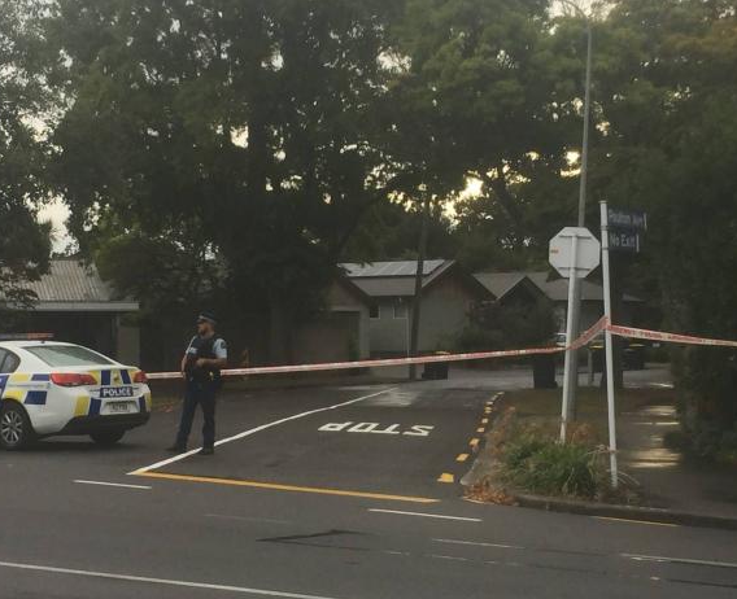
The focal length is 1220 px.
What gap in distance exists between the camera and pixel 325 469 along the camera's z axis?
14249 mm

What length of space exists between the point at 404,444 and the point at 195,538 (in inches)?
329

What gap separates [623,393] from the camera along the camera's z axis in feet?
101

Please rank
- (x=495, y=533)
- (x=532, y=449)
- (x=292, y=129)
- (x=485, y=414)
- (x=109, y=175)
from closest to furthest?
(x=495, y=533), (x=532, y=449), (x=485, y=414), (x=109, y=175), (x=292, y=129)

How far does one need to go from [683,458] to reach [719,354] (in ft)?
4.66

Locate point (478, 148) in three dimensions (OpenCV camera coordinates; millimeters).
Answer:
(2941, -4055, 32753)

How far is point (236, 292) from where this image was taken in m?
39.5

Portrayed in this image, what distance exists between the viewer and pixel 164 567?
8.06m

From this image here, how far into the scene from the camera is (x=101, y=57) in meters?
34.4

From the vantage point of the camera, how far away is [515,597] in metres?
7.37

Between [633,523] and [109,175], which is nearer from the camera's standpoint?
[633,523]

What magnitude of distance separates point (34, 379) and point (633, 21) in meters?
20.1

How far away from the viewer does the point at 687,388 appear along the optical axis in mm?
16129

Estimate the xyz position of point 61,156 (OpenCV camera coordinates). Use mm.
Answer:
(-7269, -3396, 28800)

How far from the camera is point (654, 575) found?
8270 mm

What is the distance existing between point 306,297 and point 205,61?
26.9ft

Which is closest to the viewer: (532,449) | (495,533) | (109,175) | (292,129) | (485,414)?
(495,533)

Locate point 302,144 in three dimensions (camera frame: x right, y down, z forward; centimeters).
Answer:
(-187, -442, 3475)

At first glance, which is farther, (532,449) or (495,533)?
(532,449)

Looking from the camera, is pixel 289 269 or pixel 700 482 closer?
pixel 700 482

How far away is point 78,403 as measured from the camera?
1502cm

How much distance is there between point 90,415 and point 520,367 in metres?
44.8

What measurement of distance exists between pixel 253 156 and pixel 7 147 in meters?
9.96
